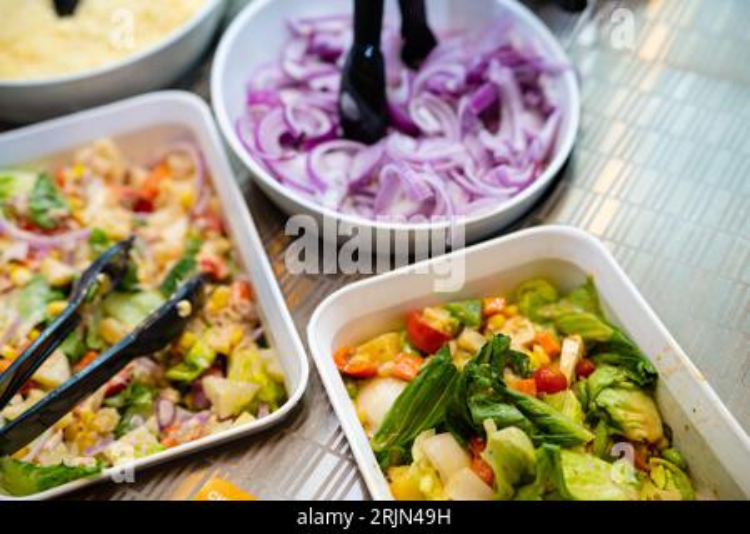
Operator: Give an estimate of the overall length of the sliced red onion at [430, 119]. Use m.
Robot: approx. 0.222 m
Operator: Okay, the sliced red onion at [430, 119] versus the romaine lettuce piece at [415, 409]: which one's closer to the camera?
Robot: the romaine lettuce piece
Operator: Tell me the distance between the camera and the mixed vegetable salad at [514, 403]. Use m.
Robot: approx. 0.688 m
